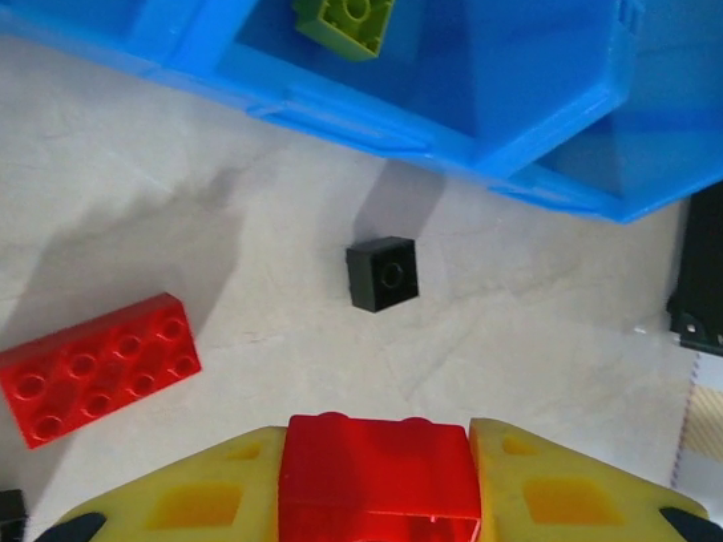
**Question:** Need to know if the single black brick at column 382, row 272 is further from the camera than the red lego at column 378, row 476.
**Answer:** yes

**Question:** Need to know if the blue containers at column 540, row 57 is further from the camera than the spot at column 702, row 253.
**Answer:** no

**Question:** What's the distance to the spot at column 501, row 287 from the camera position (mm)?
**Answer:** 361 millimeters

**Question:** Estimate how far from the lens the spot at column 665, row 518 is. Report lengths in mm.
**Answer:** 60 millimeters

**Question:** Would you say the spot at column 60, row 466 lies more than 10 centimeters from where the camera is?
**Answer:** yes

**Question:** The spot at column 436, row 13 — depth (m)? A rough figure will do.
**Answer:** 0.27 meters

